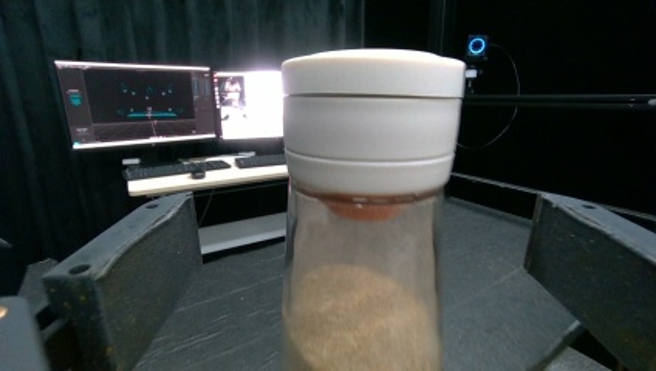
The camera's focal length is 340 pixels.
Q1. Identify whichever of the spot at pixel (424, 39) and the spot at pixel (265, 90) lies farther from the camera.
A1. the spot at pixel (265, 90)

Q2. Find which of the spot at pixel (331, 68) and the spot at pixel (251, 104) lies farther from the camera.
A2. the spot at pixel (251, 104)

Q3. Between the spot at pixel (424, 39) and the spot at pixel (266, 115), how far is it, in metres?
A3. roughly 0.99 m

Q4. Looking at this photo, what's the depth of the spot at pixel (266, 115), in metres?
A4. roughly 2.00 m

